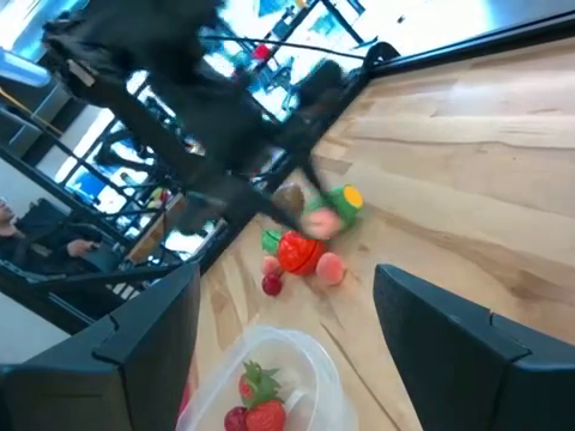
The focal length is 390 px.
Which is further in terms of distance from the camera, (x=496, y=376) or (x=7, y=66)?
(x=7, y=66)

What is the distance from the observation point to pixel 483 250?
29.9 centimetres

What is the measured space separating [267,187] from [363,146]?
8.51 inches

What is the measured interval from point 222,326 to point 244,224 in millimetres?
262

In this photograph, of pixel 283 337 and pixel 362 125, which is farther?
pixel 362 125

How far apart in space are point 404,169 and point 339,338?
21.4 cm

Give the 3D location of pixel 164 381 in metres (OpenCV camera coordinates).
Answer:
(-0.023, 0.031, 0.072)

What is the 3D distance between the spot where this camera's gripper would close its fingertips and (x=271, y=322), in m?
0.363

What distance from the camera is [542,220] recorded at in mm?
280

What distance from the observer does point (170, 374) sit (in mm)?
76

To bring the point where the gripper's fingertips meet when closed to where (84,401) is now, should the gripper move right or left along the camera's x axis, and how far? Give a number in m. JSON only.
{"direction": "left", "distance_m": 0.026}

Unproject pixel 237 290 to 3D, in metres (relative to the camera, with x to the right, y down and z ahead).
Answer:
(-0.076, 0.113, 0.588)

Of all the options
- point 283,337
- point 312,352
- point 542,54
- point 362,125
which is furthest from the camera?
point 362,125

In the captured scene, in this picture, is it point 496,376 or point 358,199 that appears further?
point 358,199

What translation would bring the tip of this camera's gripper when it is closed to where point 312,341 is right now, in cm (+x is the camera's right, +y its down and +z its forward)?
(1.6, 8.1, 19.8)

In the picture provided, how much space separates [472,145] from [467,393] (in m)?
0.367

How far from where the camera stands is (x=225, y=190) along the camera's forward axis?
12.22 inches

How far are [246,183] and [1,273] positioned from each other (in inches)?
23.78

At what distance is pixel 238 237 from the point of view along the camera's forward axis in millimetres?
748

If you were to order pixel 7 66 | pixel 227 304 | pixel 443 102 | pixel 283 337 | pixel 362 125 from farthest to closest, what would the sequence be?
1. pixel 7 66
2. pixel 362 125
3. pixel 227 304
4. pixel 443 102
5. pixel 283 337

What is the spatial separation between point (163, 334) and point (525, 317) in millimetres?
243

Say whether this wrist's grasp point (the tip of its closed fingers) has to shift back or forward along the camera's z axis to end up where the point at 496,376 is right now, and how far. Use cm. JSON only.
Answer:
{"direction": "back", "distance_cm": 4.4}

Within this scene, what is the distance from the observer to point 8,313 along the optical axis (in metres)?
3.057

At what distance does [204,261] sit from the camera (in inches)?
30.01

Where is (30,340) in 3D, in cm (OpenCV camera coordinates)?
(-214.9, 104.9, 310.5)

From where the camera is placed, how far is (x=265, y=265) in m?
0.516

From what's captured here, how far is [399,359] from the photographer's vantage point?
96 mm
